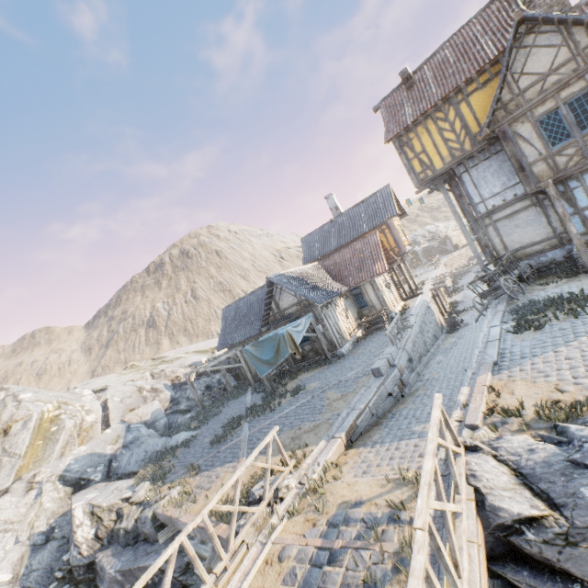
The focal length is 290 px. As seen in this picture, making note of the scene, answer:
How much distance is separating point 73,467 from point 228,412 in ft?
26.2

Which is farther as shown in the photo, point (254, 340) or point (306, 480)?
point (254, 340)

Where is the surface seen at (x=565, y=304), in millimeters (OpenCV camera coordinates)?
(9364, 364, 10141)

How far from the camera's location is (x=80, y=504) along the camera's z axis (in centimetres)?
1110

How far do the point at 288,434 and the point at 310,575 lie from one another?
594 cm

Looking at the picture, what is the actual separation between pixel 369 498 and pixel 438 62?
19816 mm

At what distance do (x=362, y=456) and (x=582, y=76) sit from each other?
14.8 metres

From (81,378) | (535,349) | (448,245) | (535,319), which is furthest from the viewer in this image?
(81,378)

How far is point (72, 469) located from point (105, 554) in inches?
272

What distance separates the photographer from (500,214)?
14.9m

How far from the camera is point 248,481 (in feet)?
27.4

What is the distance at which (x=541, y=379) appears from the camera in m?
6.86

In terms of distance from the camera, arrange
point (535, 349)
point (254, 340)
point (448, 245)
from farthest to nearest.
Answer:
point (448, 245) → point (254, 340) → point (535, 349)

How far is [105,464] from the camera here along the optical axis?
50.6ft

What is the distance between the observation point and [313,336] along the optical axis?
18.6 m

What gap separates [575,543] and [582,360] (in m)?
4.56

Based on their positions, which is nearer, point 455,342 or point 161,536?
point 161,536

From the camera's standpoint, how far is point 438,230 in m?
61.0

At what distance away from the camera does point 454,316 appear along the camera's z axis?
2370 cm

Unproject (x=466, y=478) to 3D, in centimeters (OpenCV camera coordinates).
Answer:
(293, 314, 501)

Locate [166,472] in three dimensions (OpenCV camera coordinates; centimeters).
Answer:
(-531, 746, 1227)

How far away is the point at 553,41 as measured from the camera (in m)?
10.6

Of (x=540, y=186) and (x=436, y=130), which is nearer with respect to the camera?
(x=540, y=186)
